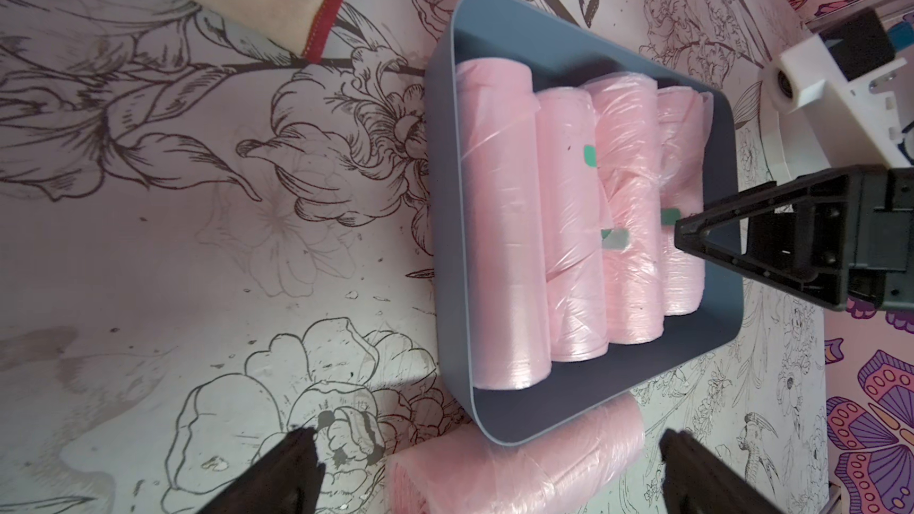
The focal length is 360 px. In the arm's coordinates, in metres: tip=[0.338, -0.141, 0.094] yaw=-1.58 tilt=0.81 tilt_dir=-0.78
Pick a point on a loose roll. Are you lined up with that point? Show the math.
Loose roll: at (512, 482)
Where the gripper would land if lowered vertically: (385, 380)
Offset right in the image ~ 0.038 m
Offset up in the image ~ -0.036 m
Image right, in the arm's axes = (cos(yaw), sin(yaw)) = (cos(-1.58), sin(-1.58)) = (-0.009, -1.000)
Image up, in the arm's axes = (-sin(yaw), cos(yaw)) = (1.000, -0.009)
Move = offset right * image right + offset up * image up = 0.038 * (-0.009, -1.000) + (-0.036) * (1.000, -0.009) = (-0.036, -0.038) m
Goal = tip + move = (0.338, -0.141) + (-0.036, -0.038) = (0.302, -0.179) m
Distance to move = sqrt((-0.036)**2 + (-0.038)**2) = 0.052 m
Lined up (within 0.02 m)? 0.052 >= 0.02, so no
